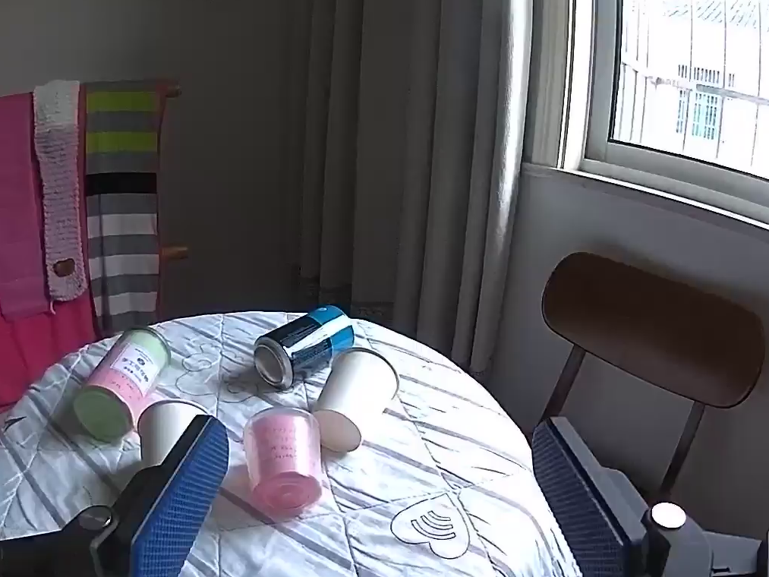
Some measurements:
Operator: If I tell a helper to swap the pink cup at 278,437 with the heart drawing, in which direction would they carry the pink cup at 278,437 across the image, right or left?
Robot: right
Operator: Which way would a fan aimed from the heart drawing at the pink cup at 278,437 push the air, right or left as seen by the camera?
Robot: left
